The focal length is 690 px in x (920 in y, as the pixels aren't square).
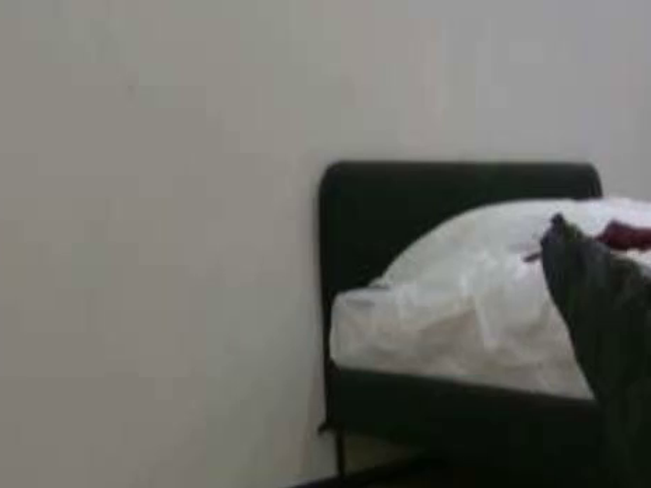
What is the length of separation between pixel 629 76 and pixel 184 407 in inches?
92.89

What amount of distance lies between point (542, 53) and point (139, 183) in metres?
1.776

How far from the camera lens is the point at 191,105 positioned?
195.0 cm

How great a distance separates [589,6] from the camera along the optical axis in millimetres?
3108

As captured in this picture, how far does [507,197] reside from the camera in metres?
2.676

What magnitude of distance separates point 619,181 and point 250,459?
1.974 metres

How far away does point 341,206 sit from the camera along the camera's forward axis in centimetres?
219.4

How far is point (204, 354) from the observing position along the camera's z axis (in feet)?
6.280

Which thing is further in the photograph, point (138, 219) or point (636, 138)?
point (636, 138)

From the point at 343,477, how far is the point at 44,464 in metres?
0.909

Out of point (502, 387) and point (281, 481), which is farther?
point (281, 481)

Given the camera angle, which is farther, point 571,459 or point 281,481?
point 281,481

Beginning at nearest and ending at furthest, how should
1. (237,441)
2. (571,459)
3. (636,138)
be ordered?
(571,459), (237,441), (636,138)

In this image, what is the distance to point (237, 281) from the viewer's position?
199.4 centimetres

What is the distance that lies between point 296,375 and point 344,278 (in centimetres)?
27.3

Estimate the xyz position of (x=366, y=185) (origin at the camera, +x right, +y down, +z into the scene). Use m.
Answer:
(0.123, -0.142, 2.270)

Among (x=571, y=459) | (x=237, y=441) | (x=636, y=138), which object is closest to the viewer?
(x=571, y=459)

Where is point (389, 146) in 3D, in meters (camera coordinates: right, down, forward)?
(0.203, -0.248, 2.387)

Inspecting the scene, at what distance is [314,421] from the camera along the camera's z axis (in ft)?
6.902

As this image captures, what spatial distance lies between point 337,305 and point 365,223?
238 millimetres

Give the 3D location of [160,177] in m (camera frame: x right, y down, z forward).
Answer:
(-0.466, -0.142, 1.878)

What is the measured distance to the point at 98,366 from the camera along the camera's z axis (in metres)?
1.740

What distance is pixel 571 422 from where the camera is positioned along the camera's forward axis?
1.504 metres
